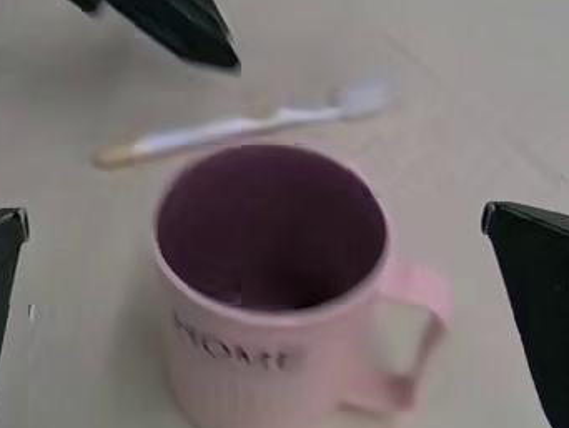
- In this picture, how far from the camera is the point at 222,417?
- 24.6 cm
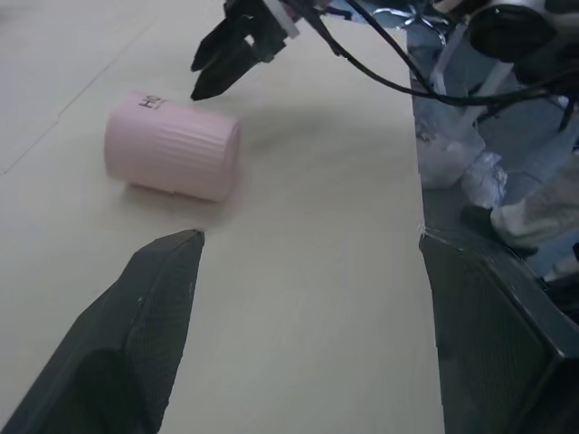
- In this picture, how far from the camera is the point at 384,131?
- 39.8 cm
